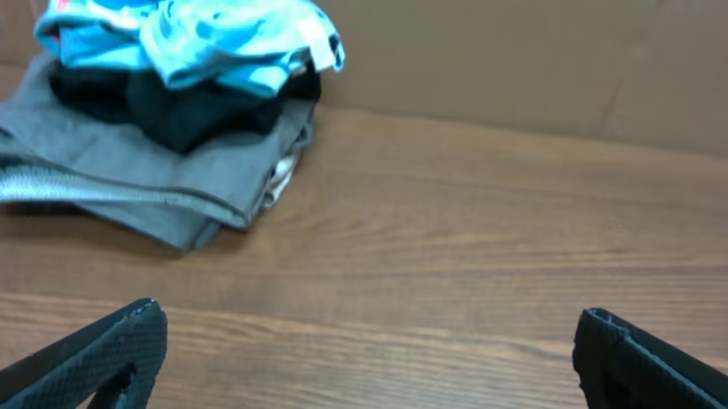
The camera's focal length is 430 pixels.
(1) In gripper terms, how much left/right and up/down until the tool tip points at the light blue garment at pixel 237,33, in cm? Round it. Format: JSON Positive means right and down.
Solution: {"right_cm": -11, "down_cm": -2}
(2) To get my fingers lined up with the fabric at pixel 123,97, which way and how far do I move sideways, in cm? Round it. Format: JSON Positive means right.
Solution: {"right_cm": -21}
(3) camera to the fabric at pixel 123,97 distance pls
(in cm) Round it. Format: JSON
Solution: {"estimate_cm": 36}
